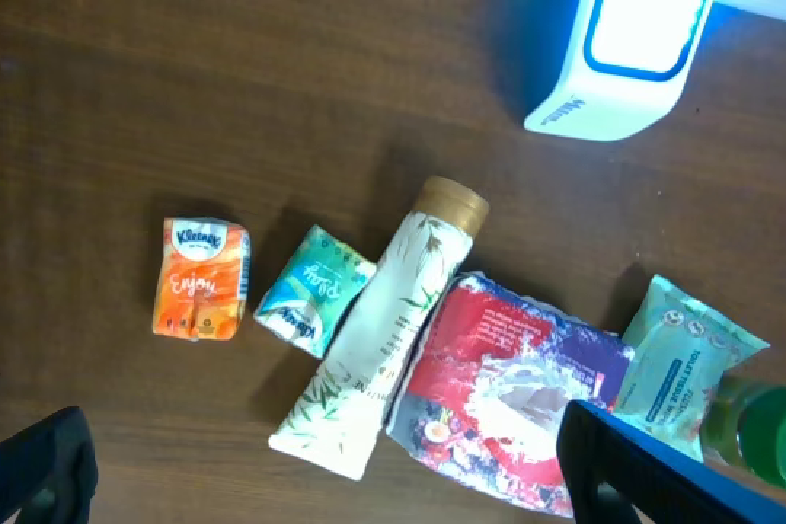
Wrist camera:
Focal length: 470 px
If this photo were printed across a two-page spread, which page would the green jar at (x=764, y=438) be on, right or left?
Right
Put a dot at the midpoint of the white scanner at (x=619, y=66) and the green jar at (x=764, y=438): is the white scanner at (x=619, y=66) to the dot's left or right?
Left
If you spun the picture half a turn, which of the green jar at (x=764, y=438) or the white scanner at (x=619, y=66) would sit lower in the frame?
The white scanner
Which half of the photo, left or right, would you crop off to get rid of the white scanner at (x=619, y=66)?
Right
